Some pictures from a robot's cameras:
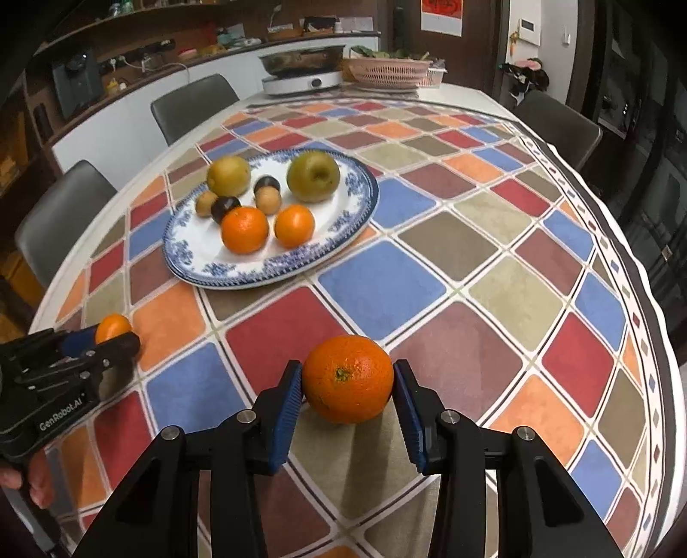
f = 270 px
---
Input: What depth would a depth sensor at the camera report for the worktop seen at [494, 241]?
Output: about 20.7 cm
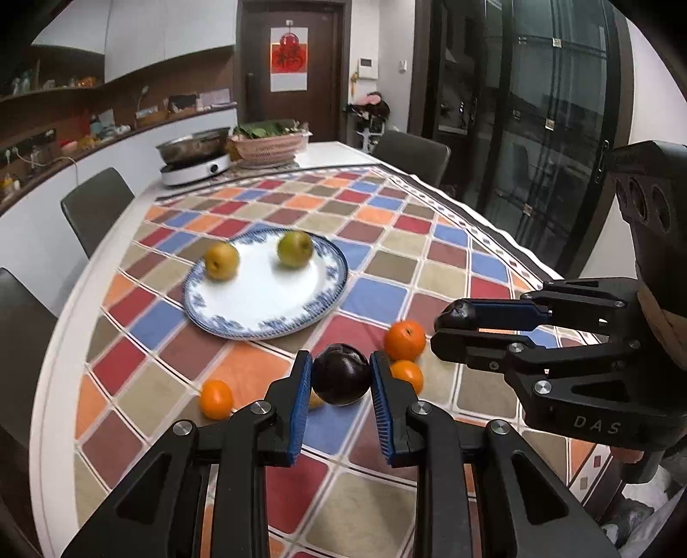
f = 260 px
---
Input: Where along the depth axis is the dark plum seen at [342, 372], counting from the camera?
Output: about 10.6 cm
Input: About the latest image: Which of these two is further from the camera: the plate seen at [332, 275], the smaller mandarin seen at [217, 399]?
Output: the plate
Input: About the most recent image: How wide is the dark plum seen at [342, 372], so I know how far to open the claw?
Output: about 2.7 cm
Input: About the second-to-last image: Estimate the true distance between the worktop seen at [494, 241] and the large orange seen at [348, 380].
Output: about 18.8 cm
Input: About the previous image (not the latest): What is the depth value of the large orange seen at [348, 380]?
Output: about 10.0 cm
